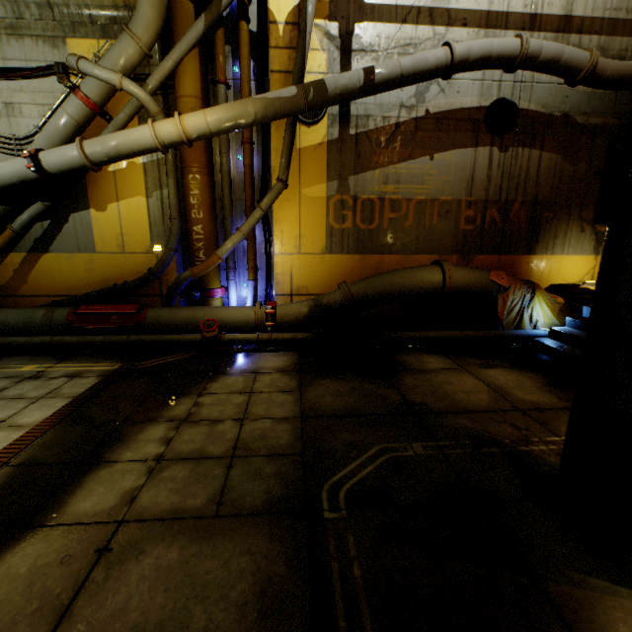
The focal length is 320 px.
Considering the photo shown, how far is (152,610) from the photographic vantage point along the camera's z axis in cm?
194

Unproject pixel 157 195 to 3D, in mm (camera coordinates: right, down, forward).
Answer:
(-3775, -2882, 7527)

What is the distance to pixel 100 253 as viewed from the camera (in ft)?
25.3

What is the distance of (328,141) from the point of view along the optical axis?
754 cm

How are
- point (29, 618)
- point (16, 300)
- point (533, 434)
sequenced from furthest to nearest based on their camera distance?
point (16, 300)
point (533, 434)
point (29, 618)

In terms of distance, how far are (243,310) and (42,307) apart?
4426 mm

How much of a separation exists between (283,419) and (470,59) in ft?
25.2

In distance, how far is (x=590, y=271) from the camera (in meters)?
8.73

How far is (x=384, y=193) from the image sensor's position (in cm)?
789

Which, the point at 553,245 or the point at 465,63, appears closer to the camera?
the point at 465,63

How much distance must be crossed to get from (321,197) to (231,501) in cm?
685

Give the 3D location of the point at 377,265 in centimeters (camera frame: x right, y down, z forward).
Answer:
(162, -133, 827)

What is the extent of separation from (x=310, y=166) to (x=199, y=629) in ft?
26.1

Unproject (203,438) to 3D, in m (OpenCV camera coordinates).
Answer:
(-1.29, 1.42, 3.64)

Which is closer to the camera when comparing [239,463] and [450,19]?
[239,463]

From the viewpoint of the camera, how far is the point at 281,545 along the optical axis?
2.36 metres

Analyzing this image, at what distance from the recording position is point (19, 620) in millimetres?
1880

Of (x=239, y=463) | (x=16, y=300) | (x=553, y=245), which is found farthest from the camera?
(x=553, y=245)

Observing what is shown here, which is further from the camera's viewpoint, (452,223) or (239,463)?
(452,223)

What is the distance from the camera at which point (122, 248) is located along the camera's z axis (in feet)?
25.4

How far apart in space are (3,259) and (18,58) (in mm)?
4372

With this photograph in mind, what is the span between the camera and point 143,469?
10.3 feet

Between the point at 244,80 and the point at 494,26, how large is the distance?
5.87 m
